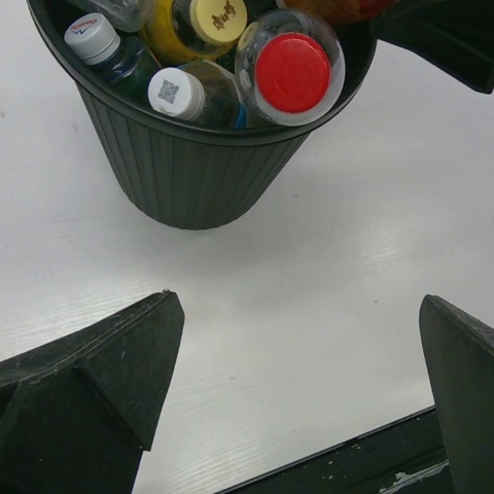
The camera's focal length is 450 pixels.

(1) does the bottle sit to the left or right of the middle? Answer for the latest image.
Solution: Left
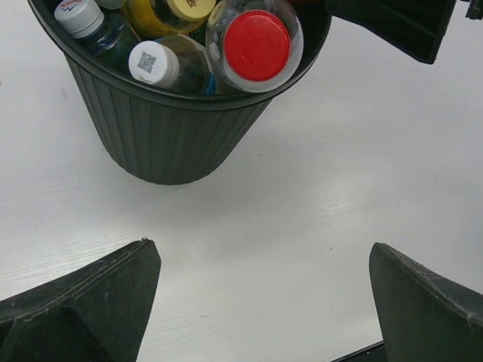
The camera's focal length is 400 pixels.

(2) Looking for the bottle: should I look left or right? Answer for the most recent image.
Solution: Left
